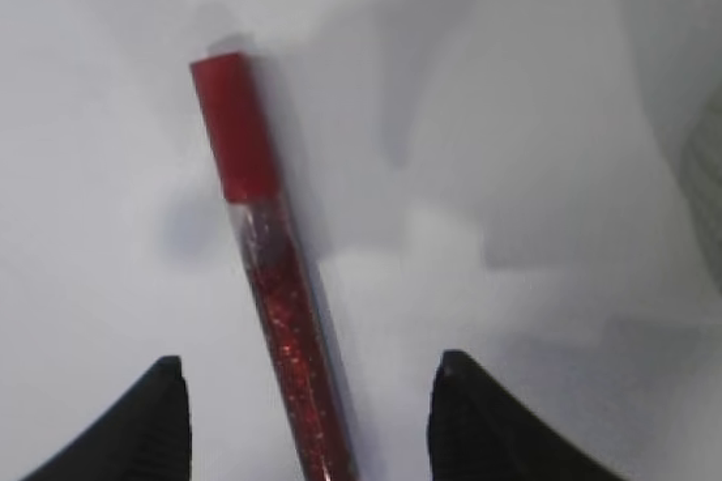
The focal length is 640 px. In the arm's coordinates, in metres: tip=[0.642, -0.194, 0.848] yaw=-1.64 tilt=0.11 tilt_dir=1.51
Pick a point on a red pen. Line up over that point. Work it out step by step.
Red pen: at (233, 111)
Spot straight below the gripper: (321, 259)
Error right in the picture ~ -0.020 m
Error up in the picture ~ 0.040 m
Picture right, in the arm's axes = (cos(yaw), sin(yaw)) = (cos(-1.64), sin(-1.64)) = (-0.069, -0.998)
Picture up, in the arm's axes = (-sin(yaw), cos(yaw)) = (0.998, -0.069)
Move = error right * picture right + error up * picture up = -0.020 * (-0.069, -0.998) + 0.040 * (0.998, -0.069) = (0.041, 0.017) m
New position = tip + move = (0.642, -0.194) + (0.041, 0.017) = (0.683, -0.177) m
Distance to move = sqrt(0.041**2 + 0.017**2) = 0.044 m
Already lined up (within 0.02 m)? 0.044 >= 0.02, so no
